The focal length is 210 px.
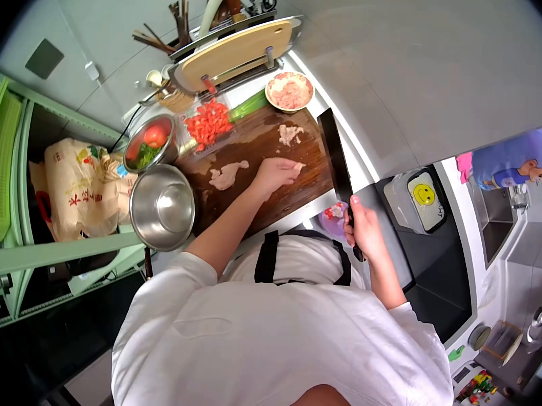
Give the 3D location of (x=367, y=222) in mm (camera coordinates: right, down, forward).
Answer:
(167, 34, 333)

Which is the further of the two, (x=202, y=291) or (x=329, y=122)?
(x=329, y=122)

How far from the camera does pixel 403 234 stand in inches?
43.96

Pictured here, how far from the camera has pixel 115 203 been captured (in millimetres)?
472

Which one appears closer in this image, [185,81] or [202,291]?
[202,291]

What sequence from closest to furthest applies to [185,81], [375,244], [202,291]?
[202,291], [375,244], [185,81]

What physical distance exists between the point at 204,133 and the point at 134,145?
0.731 feet

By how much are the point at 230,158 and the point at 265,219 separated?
18.3 centimetres

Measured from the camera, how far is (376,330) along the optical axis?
0.185 m

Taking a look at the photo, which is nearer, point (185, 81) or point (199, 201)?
point (185, 81)

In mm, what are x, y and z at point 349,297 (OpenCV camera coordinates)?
(98, 120, 231)

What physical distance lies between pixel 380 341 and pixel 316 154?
1.483 feet

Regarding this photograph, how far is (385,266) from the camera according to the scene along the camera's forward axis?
0.322 meters

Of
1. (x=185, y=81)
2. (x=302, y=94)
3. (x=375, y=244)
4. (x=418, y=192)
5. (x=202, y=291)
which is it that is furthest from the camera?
(x=418, y=192)

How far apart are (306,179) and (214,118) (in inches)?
11.78

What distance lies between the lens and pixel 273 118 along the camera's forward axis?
1.747 ft

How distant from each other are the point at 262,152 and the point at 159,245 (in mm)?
357

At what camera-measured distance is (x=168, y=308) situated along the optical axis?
212 millimetres

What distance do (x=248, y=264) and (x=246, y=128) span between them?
0.343m

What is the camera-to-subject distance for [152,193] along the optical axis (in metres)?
0.479

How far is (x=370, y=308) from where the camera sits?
21.6 cm

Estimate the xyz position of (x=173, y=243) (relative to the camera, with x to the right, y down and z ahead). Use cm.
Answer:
(-23.3, 9.6, 45.4)

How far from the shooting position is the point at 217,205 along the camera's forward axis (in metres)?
0.534
